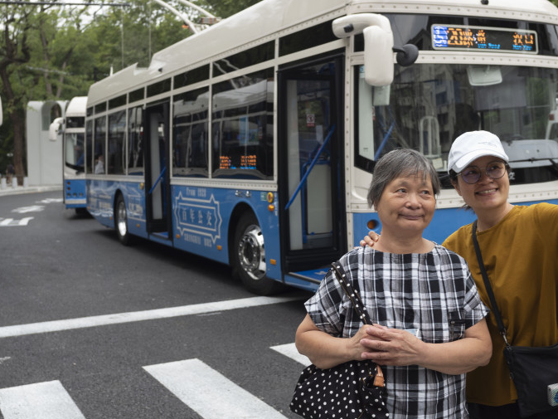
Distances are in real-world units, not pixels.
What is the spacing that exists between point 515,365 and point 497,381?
0.11 metres

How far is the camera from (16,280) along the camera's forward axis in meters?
10.7

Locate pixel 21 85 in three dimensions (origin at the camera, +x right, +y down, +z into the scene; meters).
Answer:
(-14.25, -6.85, 42.17)

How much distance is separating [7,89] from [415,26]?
37.2 metres

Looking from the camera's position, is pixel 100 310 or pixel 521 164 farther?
pixel 100 310

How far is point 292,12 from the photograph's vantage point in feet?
25.6

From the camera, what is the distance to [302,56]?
758 centimetres

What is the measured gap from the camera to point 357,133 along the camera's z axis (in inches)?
266

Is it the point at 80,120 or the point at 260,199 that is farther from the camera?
the point at 80,120

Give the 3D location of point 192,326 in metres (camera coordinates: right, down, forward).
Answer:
(-0.85, 1.16, 7.57)

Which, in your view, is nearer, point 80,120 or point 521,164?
point 521,164

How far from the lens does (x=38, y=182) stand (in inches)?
1898

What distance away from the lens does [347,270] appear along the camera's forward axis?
2233 mm

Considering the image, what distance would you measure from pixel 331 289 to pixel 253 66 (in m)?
6.70

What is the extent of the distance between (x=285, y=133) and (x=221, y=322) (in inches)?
81.1

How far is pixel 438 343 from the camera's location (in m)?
2.18

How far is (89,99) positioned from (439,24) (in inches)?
491

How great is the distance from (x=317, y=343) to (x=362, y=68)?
15.8 ft

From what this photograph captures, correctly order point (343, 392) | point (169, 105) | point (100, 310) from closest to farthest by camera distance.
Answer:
1. point (343, 392)
2. point (100, 310)
3. point (169, 105)

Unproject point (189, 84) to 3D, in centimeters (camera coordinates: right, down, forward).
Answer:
(-127, -178, 1073)

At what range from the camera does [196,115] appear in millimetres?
10437

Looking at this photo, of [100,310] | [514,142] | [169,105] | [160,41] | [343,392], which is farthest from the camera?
[160,41]

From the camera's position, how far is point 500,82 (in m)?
6.97
